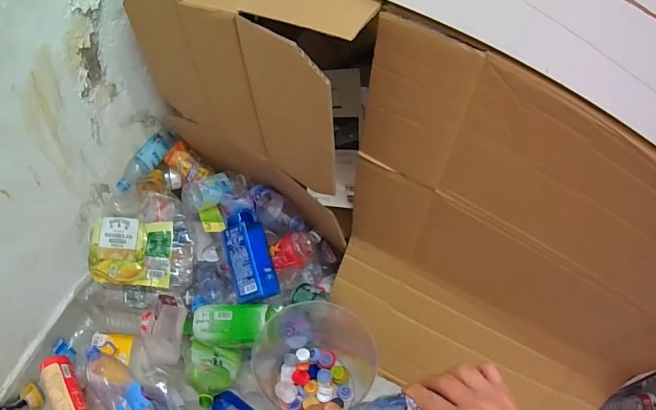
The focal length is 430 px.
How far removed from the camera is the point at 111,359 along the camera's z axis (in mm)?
765

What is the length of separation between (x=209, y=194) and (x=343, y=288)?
34.9cm

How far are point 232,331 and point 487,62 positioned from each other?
2.157 ft

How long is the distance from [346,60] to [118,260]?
59.5cm

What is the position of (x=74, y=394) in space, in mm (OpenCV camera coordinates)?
(-557, 371, 730)

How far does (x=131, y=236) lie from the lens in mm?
820

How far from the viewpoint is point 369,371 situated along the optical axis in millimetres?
741

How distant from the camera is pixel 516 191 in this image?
1.765 feet

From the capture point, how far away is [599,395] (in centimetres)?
72.6

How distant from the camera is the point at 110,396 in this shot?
0.732m

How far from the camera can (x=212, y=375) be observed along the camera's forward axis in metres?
0.805

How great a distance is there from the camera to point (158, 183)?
88.7 cm

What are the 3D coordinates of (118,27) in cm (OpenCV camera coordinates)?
(-40.7, -33.9, 69.6)

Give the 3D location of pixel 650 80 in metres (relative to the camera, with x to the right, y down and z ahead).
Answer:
(0.303, -0.134, 0.318)

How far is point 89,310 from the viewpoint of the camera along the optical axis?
957mm
